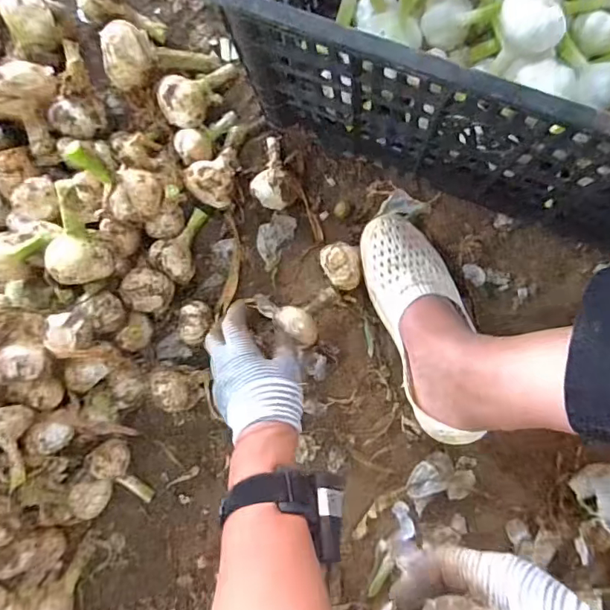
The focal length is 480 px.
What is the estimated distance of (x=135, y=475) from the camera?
54.2 cm

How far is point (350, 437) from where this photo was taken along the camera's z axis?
0.522m

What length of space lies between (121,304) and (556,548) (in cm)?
51.2

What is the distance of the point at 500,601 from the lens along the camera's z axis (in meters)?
0.274

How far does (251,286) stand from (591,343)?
1.136 feet

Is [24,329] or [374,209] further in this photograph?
[374,209]

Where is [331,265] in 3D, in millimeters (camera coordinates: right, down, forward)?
(27, -41, 490)

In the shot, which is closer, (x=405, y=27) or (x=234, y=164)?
(x=405, y=27)

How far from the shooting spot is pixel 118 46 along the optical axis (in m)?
0.495

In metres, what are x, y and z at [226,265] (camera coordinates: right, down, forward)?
(-0.090, -0.046, 0.547)

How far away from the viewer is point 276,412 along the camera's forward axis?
0.406 m

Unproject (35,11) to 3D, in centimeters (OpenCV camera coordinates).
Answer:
(-29.0, -31.6, 50.8)

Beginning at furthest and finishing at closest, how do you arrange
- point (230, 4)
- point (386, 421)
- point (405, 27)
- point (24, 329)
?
1. point (386, 421)
2. point (24, 329)
3. point (405, 27)
4. point (230, 4)

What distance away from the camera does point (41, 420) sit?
1.605ft

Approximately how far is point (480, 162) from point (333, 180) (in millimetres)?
168

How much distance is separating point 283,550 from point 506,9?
43.1 centimetres

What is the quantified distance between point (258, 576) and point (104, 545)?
1.064 feet

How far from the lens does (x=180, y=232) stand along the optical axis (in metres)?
0.531

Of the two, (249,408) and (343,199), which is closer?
(249,408)

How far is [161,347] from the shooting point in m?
0.551

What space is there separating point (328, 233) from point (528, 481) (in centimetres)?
33.9

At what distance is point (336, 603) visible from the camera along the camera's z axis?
19.99 inches

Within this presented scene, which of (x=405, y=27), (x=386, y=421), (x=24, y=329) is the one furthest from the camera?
(x=386, y=421)
